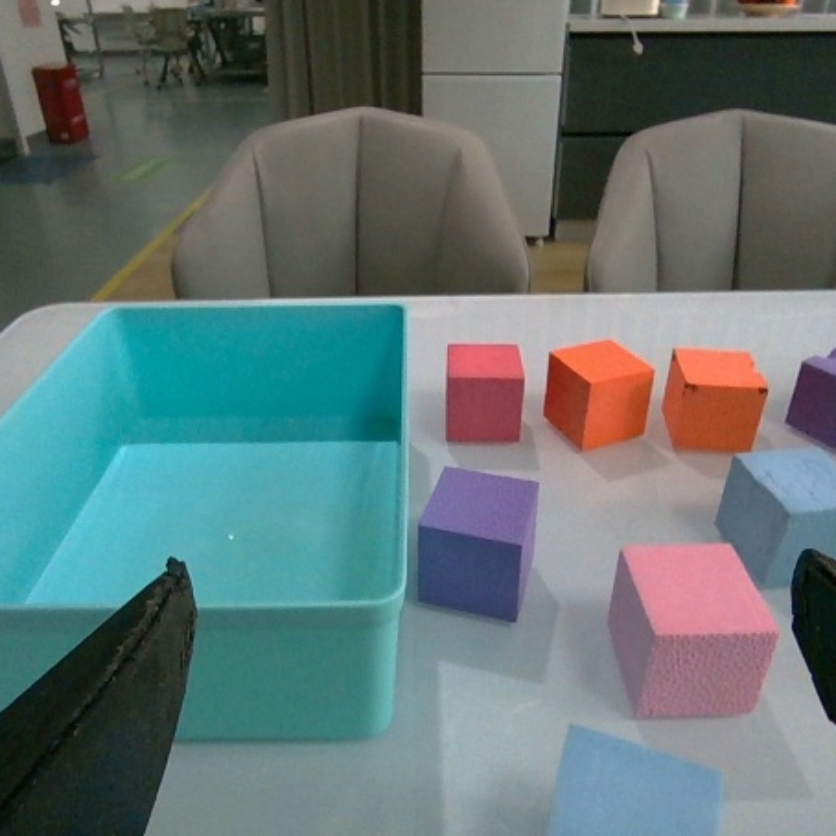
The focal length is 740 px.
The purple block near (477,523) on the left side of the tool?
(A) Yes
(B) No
(B) No
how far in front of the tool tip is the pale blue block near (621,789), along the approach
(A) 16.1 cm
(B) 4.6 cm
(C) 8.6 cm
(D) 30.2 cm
(C) 8.6 cm
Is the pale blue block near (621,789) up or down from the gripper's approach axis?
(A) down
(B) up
(A) down
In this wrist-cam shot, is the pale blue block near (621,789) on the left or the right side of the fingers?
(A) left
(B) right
(B) right
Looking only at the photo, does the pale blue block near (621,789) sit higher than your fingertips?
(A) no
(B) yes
(A) no
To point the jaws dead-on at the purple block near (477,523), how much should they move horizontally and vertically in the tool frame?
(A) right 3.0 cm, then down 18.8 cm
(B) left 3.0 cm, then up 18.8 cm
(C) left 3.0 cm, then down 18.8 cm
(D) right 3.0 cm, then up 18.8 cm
(A) right 3.0 cm, then down 18.8 cm
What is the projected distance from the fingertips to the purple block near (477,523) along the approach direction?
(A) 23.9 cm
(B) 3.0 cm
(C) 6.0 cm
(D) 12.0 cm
(A) 23.9 cm
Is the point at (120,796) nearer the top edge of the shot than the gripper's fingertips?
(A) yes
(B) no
(B) no
